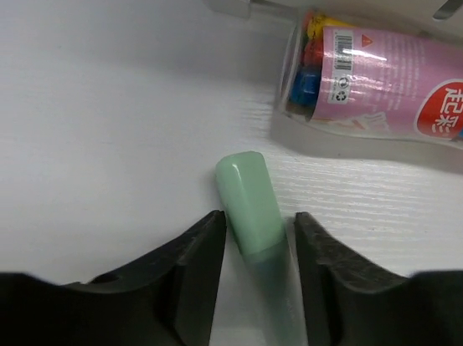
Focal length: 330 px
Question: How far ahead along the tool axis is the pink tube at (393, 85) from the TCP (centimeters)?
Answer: 1.9 centimeters.

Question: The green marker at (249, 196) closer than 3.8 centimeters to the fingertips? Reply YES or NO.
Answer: YES.

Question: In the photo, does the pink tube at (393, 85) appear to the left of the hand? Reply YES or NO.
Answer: NO.

